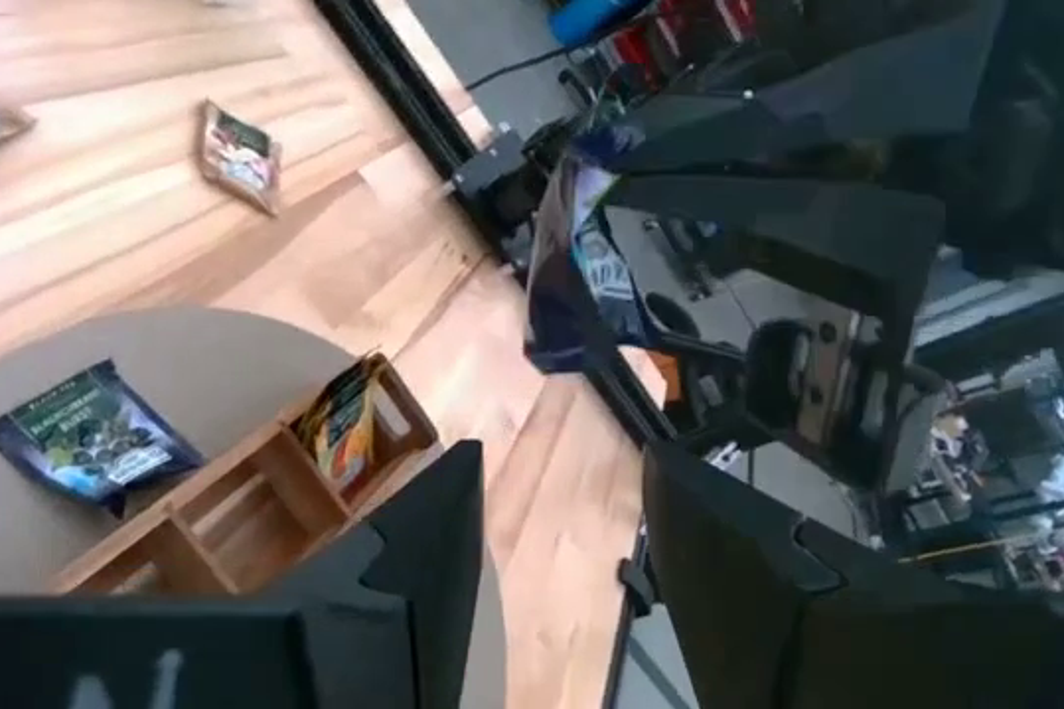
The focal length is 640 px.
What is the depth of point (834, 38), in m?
0.140
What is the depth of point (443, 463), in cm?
9.5
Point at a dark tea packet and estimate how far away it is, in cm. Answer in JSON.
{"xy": [83, 437], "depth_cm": 31.1}
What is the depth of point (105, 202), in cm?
37.2
